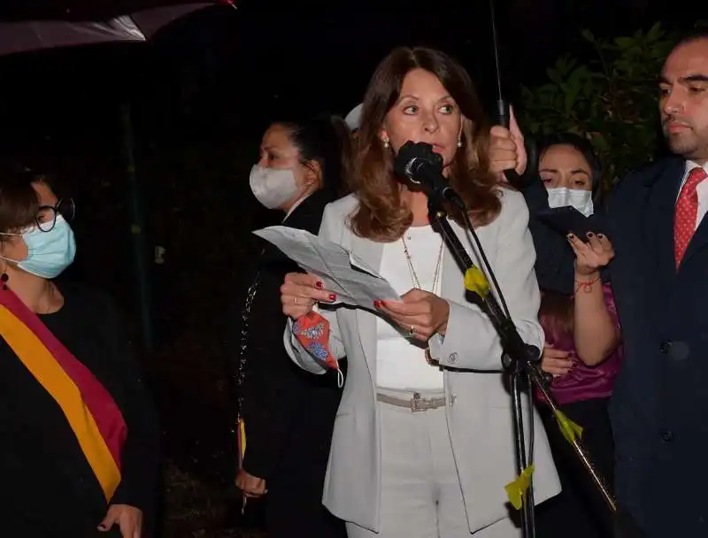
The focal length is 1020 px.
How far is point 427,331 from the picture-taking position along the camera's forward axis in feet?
9.20

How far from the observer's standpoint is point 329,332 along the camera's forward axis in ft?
10.4

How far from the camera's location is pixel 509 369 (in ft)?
8.17

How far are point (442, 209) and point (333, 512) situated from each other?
1.08m

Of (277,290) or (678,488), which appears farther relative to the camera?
(277,290)

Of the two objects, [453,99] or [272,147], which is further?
[272,147]

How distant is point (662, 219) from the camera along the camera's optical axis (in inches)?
122

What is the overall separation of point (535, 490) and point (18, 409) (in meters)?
1.63

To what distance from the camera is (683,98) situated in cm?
307

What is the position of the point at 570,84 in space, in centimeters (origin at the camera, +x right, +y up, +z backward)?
(119, 102, -561)

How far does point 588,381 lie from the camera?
394 centimetres

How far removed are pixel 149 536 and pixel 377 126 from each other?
1.62 metres

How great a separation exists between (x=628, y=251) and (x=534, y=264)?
309 mm

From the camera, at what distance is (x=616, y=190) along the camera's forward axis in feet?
10.9

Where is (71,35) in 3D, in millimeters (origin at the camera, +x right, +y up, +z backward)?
(-1164, 960, -4195)

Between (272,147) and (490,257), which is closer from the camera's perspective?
(490,257)

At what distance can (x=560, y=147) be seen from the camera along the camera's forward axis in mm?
4551

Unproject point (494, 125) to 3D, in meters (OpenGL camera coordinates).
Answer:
(0.46, 0.47, -3.35)

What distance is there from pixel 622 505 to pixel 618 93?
3014 millimetres

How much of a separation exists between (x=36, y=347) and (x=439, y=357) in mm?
1331

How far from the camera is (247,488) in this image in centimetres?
391
